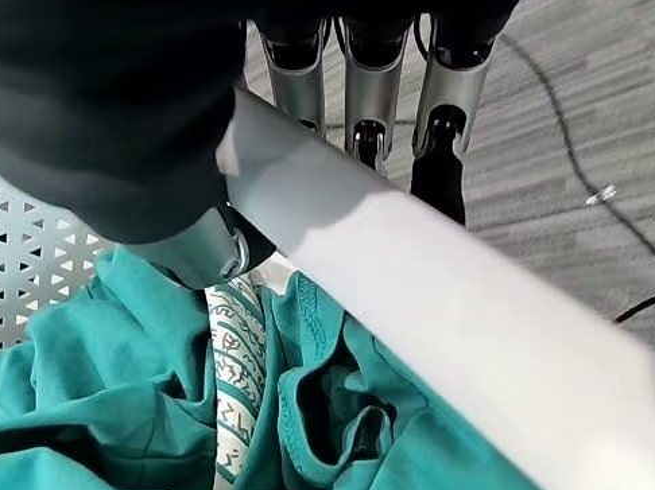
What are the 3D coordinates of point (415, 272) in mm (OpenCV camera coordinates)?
(16, 5, 77)

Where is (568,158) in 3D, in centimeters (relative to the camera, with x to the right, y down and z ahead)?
(39.4, -14.2, 69.5)

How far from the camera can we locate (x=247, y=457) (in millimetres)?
119

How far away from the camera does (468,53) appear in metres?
0.10

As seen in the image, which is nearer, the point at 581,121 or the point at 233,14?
the point at 233,14

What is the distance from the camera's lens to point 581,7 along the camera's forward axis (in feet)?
2.54

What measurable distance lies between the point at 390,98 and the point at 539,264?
62.7cm

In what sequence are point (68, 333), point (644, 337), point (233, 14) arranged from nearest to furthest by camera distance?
point (233, 14) → point (68, 333) → point (644, 337)

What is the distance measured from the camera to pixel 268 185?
0.09 meters

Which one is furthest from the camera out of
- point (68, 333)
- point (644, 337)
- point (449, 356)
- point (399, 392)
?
point (644, 337)

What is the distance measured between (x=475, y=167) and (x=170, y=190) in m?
0.82

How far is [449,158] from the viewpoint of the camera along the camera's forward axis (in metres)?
0.12

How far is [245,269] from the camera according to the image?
102mm

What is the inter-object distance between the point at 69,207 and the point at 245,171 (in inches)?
1.49

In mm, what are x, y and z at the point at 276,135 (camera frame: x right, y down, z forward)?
(-11, -24, 94)

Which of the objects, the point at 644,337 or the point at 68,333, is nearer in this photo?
the point at 68,333

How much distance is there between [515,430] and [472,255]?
3.0 centimetres

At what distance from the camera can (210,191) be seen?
2.86 inches

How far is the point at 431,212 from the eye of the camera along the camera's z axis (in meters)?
0.08

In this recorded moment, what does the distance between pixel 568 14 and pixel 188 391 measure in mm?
939

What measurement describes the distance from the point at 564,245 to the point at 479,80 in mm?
637

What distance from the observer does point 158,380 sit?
0.14 metres

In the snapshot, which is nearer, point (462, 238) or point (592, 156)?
point (462, 238)
